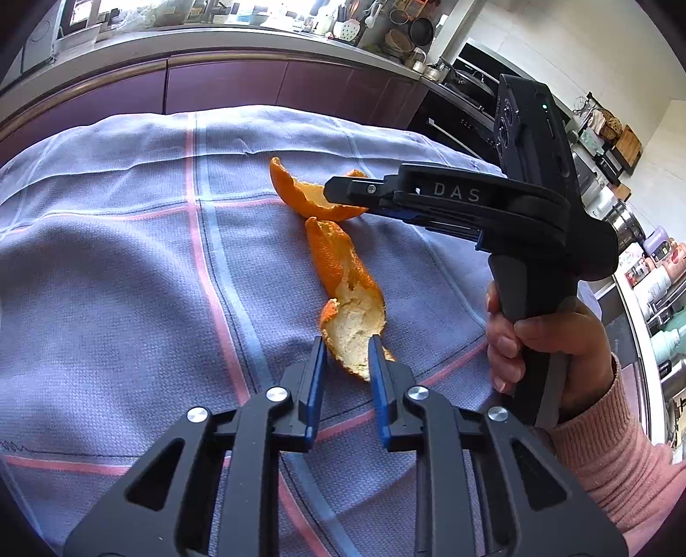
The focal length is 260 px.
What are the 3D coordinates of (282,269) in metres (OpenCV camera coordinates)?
(-0.037, -0.005, 0.152)

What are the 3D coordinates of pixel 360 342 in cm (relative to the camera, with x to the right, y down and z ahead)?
(0.8, 3.3, 13.2)

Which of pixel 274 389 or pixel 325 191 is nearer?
pixel 274 389

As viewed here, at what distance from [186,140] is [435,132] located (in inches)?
59.43

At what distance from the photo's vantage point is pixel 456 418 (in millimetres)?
70

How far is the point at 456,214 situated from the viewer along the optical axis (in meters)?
0.108

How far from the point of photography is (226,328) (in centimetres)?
11.3

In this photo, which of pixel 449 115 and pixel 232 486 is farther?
pixel 449 115

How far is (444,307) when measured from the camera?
7.37 inches

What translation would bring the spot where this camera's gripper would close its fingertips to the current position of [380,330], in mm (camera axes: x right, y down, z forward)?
(19, -6, 9)

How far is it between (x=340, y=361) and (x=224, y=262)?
0.084 meters

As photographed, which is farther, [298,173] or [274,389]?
[298,173]

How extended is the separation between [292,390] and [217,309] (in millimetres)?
59

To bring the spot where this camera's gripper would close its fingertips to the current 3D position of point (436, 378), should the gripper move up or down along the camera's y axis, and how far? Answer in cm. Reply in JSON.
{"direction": "down", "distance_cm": 2.8}

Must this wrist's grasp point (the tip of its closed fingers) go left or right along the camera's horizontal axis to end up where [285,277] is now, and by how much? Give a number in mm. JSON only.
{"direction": "left", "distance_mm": 35}

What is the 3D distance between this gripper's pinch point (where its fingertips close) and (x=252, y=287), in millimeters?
59

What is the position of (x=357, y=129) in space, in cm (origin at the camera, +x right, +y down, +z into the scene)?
(1.5, -19.0, 30.3)

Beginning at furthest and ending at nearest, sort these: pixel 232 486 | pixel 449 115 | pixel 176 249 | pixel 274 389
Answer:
pixel 449 115 → pixel 176 249 → pixel 274 389 → pixel 232 486

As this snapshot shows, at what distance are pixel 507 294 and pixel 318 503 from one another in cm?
14.3

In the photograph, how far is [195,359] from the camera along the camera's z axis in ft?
0.334

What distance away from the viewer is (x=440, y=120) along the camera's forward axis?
127.4cm

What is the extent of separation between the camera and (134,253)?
0.107 metres

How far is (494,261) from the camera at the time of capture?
0.428 feet

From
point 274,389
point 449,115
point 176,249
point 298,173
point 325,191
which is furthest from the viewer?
point 449,115

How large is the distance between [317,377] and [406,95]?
163.5 centimetres

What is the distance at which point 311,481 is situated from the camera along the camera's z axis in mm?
90
